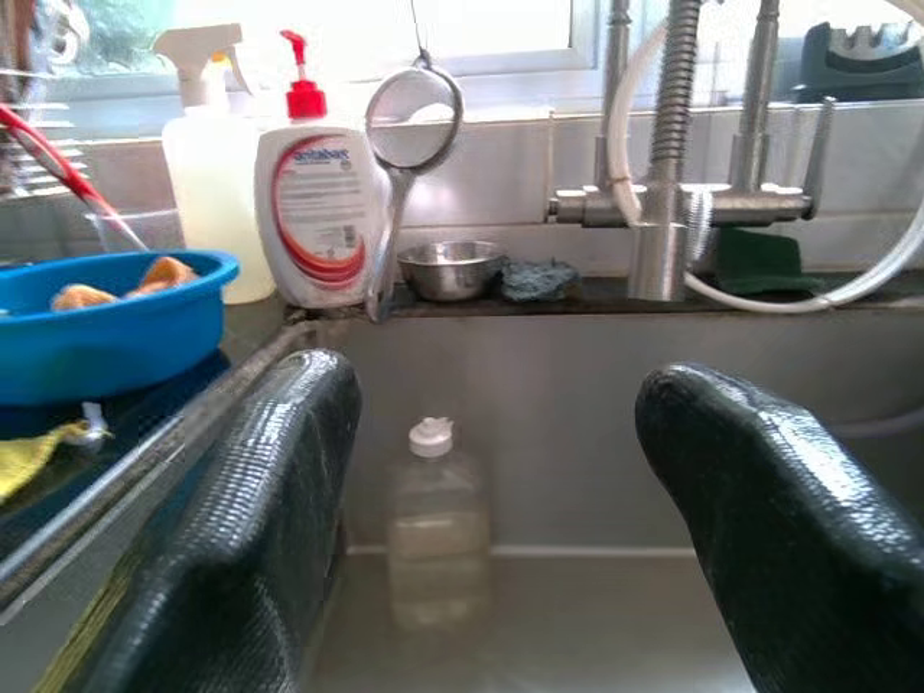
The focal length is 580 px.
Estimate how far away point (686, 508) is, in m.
0.089
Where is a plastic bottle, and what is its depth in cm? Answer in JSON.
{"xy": [319, 176], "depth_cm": 40.3}
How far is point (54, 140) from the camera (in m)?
0.427
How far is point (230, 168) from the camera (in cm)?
41.7
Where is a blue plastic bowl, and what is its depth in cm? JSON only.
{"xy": [107, 350], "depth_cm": 27.6}
